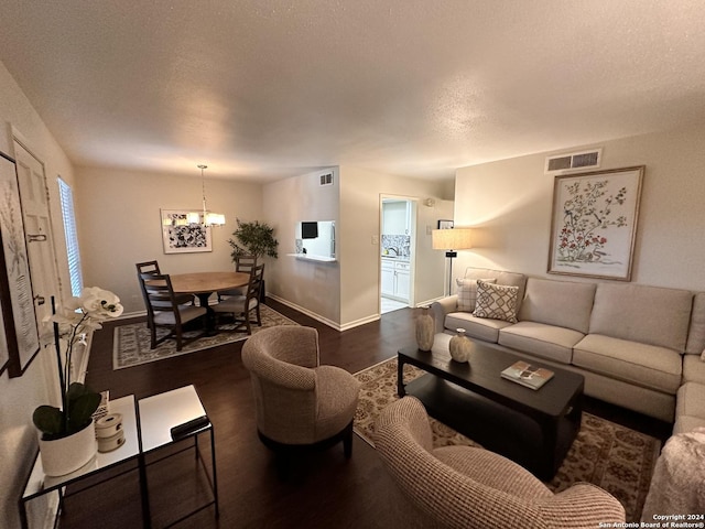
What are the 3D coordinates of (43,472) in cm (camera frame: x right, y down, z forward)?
(-123, 82, 114)

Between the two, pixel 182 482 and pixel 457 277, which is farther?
pixel 457 277

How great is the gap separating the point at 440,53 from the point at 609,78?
1108mm

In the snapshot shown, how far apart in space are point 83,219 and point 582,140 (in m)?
6.68

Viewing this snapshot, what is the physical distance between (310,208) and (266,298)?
248 centimetres

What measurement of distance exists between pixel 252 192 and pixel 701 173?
20.7ft

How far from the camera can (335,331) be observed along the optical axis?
4320 millimetres

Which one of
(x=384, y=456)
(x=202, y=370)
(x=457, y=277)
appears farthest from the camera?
(x=457, y=277)

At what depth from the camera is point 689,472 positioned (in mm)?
1099

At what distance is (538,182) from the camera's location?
3.47 metres

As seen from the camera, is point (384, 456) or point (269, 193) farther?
point (269, 193)

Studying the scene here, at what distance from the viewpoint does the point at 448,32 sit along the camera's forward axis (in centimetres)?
131

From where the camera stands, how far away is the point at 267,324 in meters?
4.54

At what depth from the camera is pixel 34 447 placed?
51.8 inches

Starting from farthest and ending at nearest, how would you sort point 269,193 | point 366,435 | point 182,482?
point 269,193 → point 366,435 → point 182,482

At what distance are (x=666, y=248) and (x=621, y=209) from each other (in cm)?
50

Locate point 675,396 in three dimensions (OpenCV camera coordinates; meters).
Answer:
(2.33, 0.95, 2.08)

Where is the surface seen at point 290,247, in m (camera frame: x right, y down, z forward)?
(-1.20, -0.33, 5.55)

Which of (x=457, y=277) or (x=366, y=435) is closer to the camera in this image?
(x=366, y=435)

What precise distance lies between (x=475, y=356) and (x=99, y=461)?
7.92 feet

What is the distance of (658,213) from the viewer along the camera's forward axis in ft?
8.93

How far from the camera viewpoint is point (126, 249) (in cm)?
480

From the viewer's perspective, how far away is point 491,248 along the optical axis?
12.9 ft
